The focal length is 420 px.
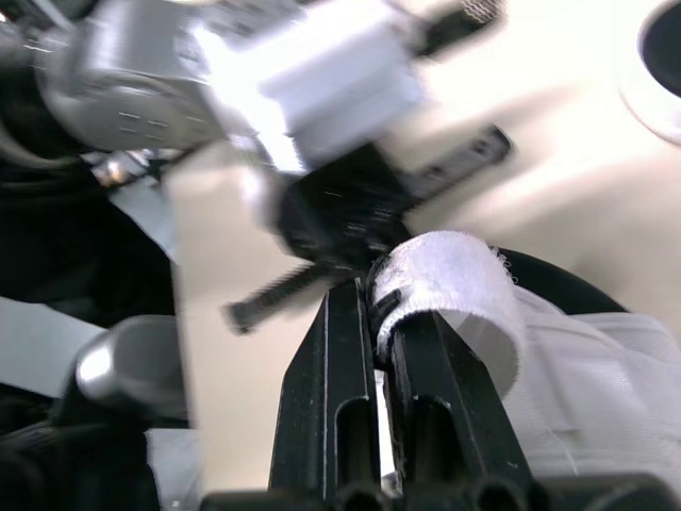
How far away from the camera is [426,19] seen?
113 millimetres

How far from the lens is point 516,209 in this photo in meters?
0.191

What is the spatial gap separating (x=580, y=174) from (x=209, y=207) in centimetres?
20.6

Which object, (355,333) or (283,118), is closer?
(355,333)

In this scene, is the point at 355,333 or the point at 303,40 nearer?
the point at 355,333

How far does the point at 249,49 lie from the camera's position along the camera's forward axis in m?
0.100

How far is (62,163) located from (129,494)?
238mm

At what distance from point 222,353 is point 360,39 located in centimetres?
16.4

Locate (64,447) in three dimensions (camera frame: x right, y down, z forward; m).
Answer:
(-0.201, 0.134, 0.297)

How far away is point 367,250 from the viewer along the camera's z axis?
0.136m

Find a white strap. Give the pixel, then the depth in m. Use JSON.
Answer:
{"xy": [452, 281], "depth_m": 0.075}

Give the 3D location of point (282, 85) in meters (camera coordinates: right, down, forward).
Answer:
(-0.014, -0.041, 0.096)

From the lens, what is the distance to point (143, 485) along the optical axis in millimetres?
318

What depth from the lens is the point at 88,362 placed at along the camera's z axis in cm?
33.9

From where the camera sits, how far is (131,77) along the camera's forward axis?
0.538ft

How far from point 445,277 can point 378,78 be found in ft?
0.168

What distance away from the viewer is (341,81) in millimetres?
96

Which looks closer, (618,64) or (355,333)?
(355,333)
